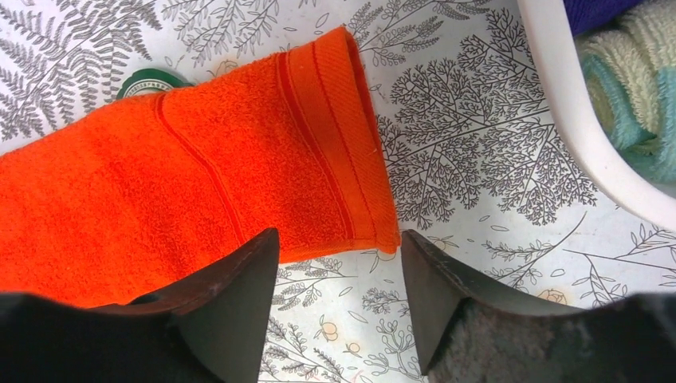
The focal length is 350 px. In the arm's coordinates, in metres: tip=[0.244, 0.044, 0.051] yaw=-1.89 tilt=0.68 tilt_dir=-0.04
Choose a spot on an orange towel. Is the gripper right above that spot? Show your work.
Orange towel: at (190, 167)
Spot straight below the gripper: (355, 211)
Offset right in the image ≈ -0.096 m
Offset up in the image ≈ 0.022 m
Image right, in the arm's axes = (cos(yaw), sin(yaw)) = (cos(-1.89), sin(-1.89)) = (-0.314, -0.949)
Image up, in the arm's axes = (-sin(yaw), cos(yaw)) = (0.949, -0.314)
Move = offset right · image right + offset up · image up = -0.096 · (-0.314, -0.949) + 0.022 · (0.949, -0.314) = (0.051, 0.084) m
New position = tip + move = (0.244, 0.044) + (0.051, 0.084) = (0.295, 0.128) m
Length of the move = √(0.051² + 0.084²) = 0.098 m
Lined up (within 0.02 m)? 0.098 ≥ 0.02, so no
